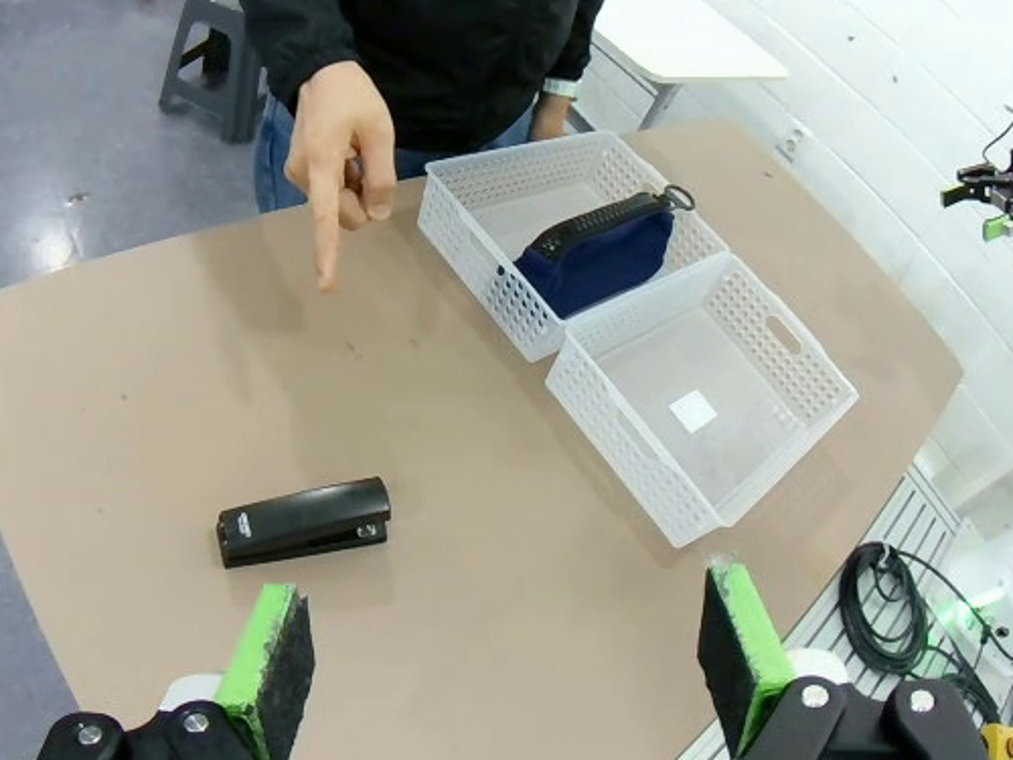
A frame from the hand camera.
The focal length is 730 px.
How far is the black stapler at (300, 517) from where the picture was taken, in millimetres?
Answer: That's 465 millimetres.
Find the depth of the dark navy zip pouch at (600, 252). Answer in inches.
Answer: The depth is 27.6 inches.
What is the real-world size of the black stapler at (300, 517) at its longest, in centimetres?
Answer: 11.7 centimetres, roughly.
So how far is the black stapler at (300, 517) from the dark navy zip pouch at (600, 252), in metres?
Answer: Around 0.399 metres, point to point.
